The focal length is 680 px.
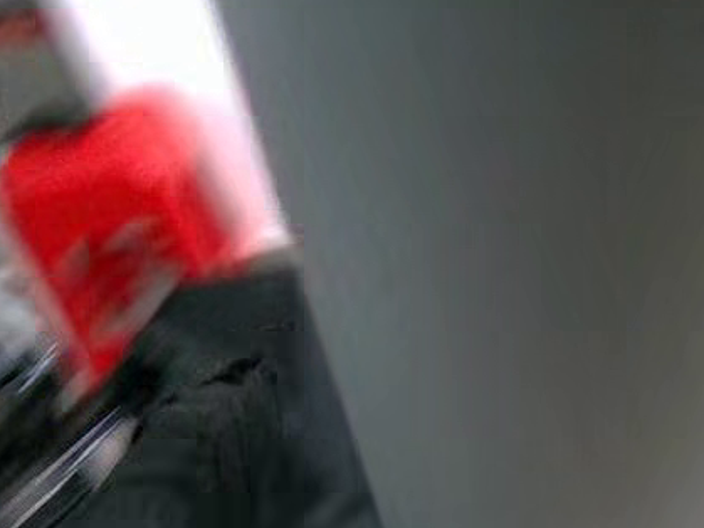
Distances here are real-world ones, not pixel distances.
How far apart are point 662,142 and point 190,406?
66mm

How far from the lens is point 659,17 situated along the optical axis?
0.031m

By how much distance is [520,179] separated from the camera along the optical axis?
0.035m

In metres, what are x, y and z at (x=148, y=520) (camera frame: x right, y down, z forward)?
(-0.019, 0.024, 0.066)

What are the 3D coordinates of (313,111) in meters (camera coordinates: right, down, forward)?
(-0.002, -0.008, 0.038)

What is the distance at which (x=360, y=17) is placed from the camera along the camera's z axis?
3.4 centimetres

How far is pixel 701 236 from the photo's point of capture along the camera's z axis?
1.36 inches

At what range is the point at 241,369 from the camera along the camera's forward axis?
0.094 metres

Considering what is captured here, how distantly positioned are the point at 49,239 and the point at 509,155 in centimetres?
90.0

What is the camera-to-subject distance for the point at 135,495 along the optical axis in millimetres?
69

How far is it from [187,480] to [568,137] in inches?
2.16

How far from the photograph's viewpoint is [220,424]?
7.9 centimetres

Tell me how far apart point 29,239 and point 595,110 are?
91.8 centimetres

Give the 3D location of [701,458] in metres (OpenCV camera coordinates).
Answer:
(0.023, 0.013, 0.042)

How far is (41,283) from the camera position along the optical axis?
88.6cm

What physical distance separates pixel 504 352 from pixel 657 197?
1.3cm

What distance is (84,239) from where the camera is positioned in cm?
84.7
